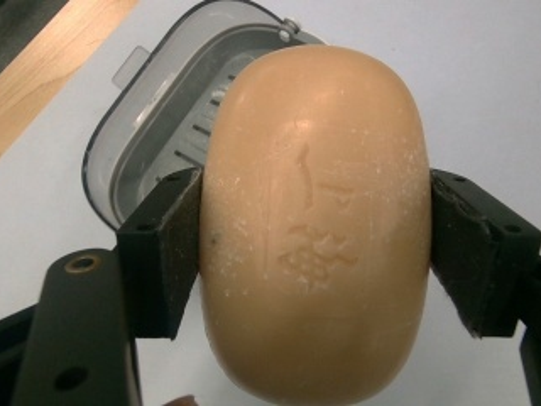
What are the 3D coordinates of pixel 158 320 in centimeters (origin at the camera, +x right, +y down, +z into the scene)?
(-2.4, 2.5, 7.8)

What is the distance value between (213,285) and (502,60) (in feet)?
0.732

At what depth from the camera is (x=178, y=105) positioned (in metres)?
0.187

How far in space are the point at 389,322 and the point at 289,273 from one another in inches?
1.03

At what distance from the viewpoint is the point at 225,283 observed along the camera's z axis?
87mm

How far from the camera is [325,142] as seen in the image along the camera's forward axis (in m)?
0.083

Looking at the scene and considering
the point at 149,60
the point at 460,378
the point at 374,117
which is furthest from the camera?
the point at 460,378

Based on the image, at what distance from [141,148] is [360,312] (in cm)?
14.1

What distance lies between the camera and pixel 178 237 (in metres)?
0.082

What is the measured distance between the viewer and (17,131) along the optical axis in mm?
254

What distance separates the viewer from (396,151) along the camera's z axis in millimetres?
87

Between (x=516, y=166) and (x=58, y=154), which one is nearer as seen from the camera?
(x=516, y=166)

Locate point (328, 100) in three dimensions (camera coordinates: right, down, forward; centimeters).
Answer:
(1.4, -2.4, 8.6)

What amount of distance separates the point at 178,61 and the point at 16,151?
0.130m

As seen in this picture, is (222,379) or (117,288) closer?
(117,288)

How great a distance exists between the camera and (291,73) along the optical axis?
9.1cm

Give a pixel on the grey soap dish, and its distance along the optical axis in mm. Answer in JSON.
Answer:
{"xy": [154, 127], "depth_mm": 185}

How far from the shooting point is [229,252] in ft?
0.283
